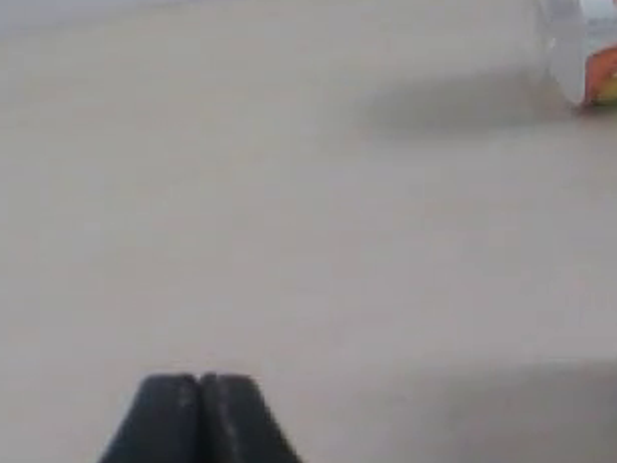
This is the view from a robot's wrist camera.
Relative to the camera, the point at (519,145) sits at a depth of 47.4 centimetres.
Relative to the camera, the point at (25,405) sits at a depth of 39.0 centimetres.
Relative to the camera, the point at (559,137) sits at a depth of 47.5 centimetres.
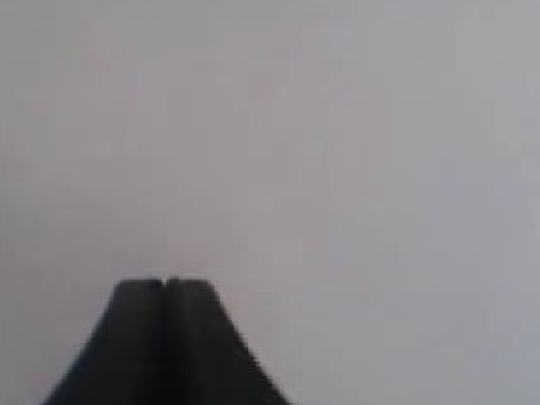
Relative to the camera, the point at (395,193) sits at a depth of 32.3 centimetres.
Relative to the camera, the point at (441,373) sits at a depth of 32.3 centimetres.
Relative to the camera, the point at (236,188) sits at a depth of 31.2 centimetres.
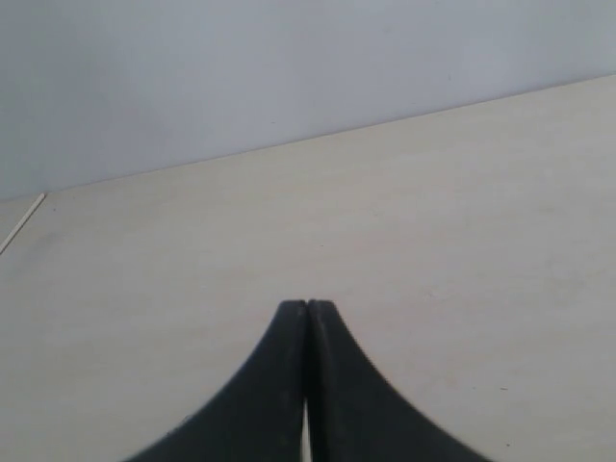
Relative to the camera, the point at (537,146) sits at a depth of 53.0 centimetres.
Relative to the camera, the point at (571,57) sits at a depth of 64.6 centimetres.
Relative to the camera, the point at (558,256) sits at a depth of 38.1 centimetres.
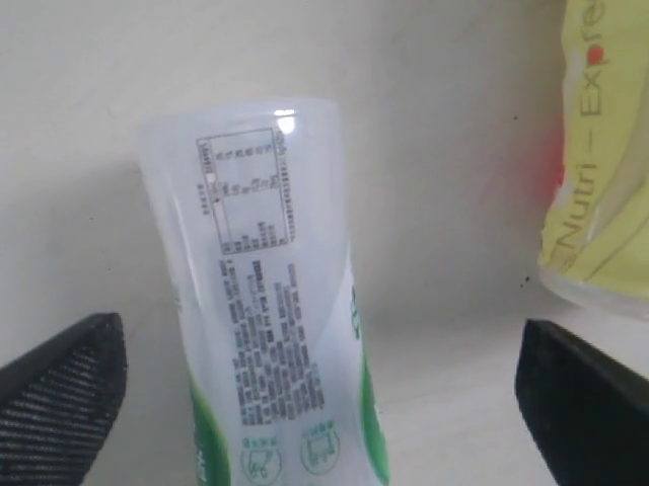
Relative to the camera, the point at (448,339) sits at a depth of 19.6 centimetres.
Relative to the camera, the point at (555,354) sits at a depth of 10.4 centimetres.
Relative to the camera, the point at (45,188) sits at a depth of 20.2 centimetres.
